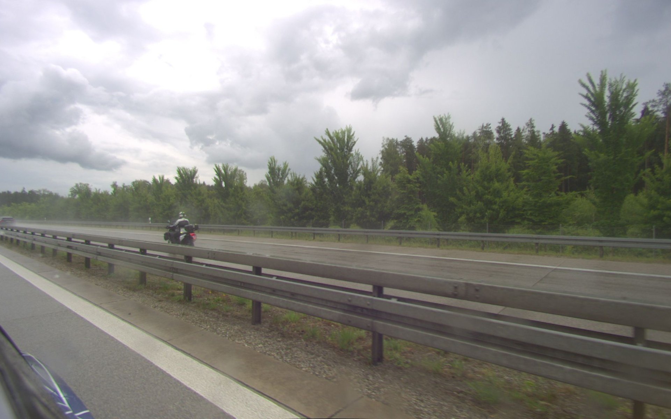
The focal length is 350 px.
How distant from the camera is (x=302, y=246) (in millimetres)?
17448

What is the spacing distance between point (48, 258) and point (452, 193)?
17.9 m

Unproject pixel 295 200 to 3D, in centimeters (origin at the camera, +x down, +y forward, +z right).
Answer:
(-61, 2655, -264)

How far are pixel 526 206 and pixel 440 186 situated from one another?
4470 millimetres

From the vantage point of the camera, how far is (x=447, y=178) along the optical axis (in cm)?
1838

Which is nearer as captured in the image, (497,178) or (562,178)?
(562,178)

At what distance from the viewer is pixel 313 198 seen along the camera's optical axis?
26.3m

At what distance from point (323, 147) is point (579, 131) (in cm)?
1462

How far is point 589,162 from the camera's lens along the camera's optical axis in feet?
50.6

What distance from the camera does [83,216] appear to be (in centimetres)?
5956

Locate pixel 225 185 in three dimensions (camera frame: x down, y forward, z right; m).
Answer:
(-2.15, 33.09, -9.91)

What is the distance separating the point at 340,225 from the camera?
24.3m

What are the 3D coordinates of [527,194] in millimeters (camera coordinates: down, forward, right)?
(-626, 16544, 9372)

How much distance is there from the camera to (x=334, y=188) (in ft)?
77.0

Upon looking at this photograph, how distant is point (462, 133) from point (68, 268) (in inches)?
737

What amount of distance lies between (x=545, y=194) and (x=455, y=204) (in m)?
4.22

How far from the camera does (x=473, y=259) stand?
12.1 m

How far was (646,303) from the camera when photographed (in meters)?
2.10

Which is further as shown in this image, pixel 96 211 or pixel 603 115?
pixel 96 211

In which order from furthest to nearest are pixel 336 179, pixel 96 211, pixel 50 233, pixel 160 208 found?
1. pixel 96 211
2. pixel 160 208
3. pixel 336 179
4. pixel 50 233

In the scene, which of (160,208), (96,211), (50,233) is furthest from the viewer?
(96,211)

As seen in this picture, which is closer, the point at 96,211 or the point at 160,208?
the point at 160,208

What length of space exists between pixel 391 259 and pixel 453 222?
334 inches
